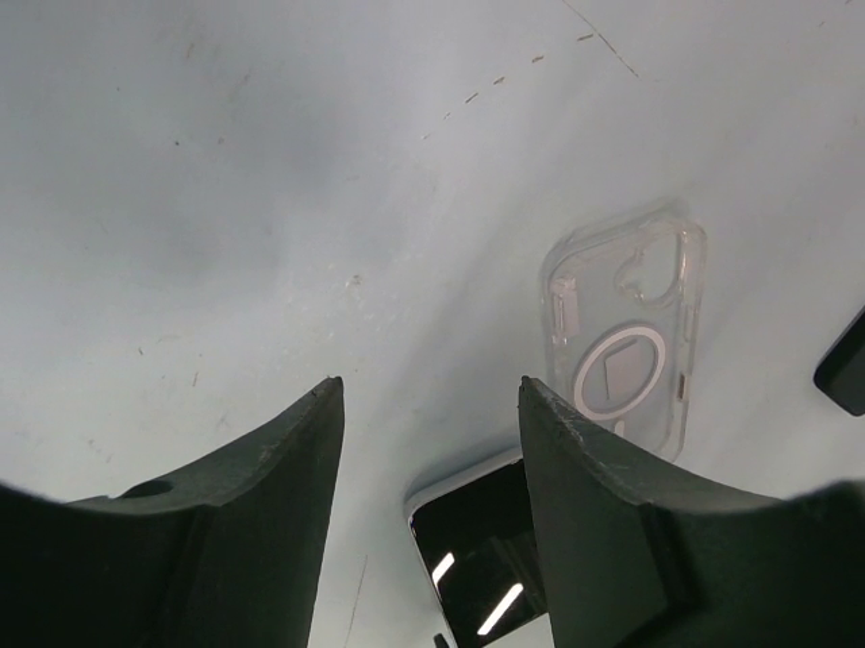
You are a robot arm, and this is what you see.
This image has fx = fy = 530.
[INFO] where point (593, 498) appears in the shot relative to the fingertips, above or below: below
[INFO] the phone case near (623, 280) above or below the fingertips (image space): above
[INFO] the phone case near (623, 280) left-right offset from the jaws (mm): 87 to the right
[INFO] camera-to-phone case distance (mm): 230
